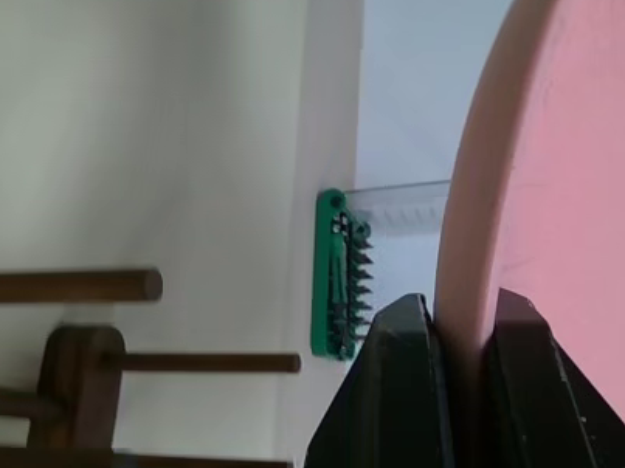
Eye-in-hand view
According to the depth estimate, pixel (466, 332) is 75 mm from the camera.
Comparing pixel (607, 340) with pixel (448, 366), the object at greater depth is pixel (607, 340).
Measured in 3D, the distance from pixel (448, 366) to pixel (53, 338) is 207 mm.
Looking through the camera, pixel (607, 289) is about 134 mm away.
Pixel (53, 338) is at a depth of 246 mm.
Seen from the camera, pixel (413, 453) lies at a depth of 61 mm.
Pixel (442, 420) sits 65 mm from the camera.
